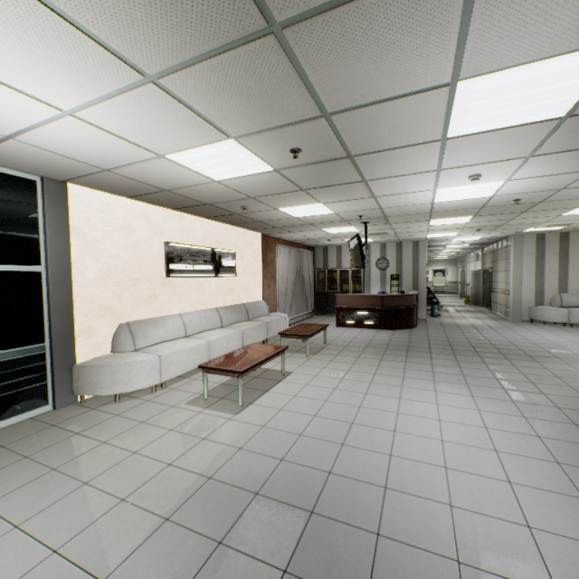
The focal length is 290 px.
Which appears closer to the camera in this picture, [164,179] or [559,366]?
[164,179]

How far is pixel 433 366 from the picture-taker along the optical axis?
581cm

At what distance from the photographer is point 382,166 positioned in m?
3.82

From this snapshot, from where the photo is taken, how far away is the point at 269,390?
4.74 metres

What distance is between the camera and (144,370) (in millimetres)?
4512

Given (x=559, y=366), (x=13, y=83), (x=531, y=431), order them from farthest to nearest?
(x=559, y=366), (x=531, y=431), (x=13, y=83)

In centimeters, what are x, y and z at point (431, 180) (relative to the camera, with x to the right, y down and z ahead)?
(217, -167, 443)

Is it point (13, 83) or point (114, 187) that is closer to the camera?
point (13, 83)

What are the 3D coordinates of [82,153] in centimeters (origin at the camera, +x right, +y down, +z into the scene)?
(-235, -155, 329)

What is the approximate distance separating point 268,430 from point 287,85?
351 cm

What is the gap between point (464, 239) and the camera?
472 inches

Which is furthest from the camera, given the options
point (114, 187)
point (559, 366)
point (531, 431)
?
point (559, 366)

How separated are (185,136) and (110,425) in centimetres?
358

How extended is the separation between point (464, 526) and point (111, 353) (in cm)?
518

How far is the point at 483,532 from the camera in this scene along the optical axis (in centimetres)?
207

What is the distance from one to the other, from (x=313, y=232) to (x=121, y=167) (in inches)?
251

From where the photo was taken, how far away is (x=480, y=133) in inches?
117

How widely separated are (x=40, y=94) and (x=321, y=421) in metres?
4.22

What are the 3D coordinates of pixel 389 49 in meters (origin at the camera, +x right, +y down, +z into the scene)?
(0.64, -1.53, 1.85)

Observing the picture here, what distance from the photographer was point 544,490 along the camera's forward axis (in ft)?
8.07

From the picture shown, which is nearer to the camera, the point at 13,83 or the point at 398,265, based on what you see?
the point at 13,83

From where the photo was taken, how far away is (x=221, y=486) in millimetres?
2576

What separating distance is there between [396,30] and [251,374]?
5.15 meters
